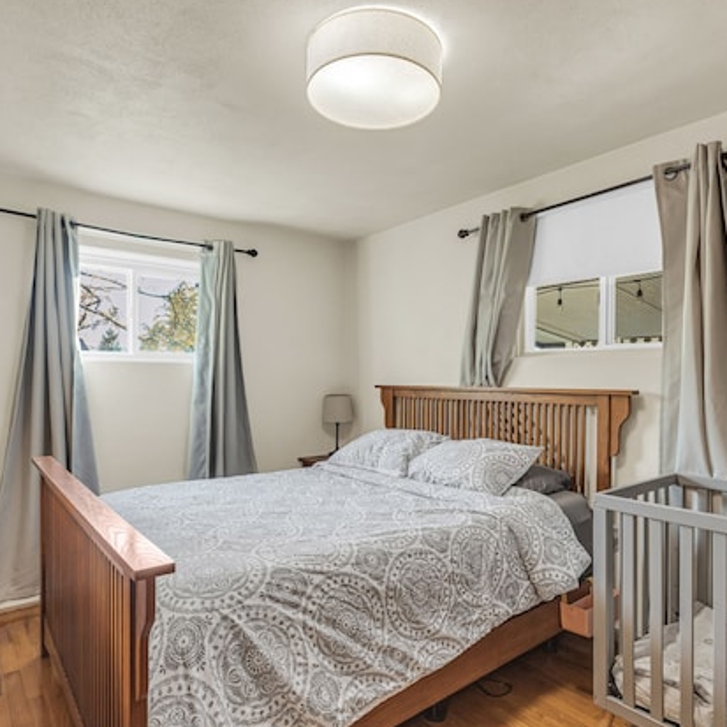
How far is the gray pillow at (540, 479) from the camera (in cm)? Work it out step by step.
Opposite edges: (524, 474), (574, 489)
Actual size ≈ 26.4 cm
Size in pixels = √((574 - 524)² + (489 - 474)²) = 52 px
Focal length ≈ 530 px
Distance = focal length × actual size / size in pixels = 530 × 26.4 / 52 = 269.1 cm
